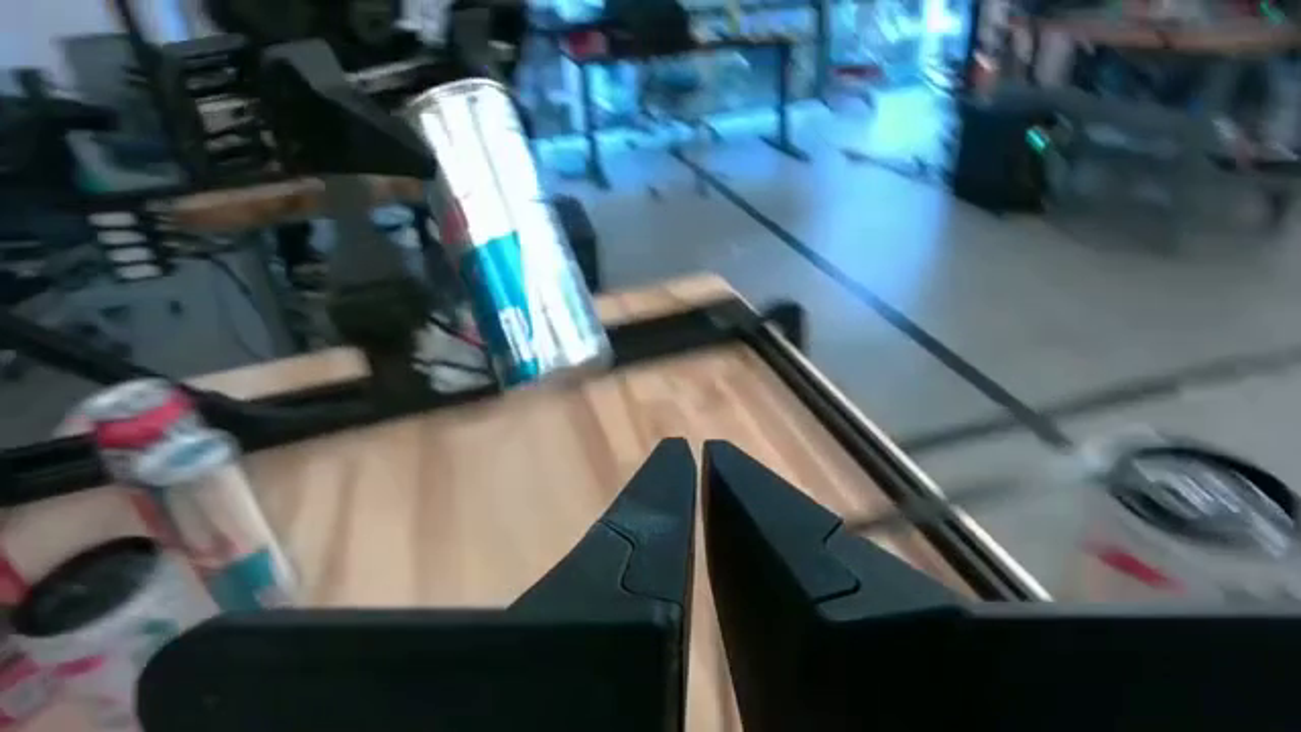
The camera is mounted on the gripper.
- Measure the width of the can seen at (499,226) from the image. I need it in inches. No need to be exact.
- About 2 in.
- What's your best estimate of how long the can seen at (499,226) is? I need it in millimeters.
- About 132 mm.
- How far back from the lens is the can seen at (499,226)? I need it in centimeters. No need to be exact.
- About 28 cm.
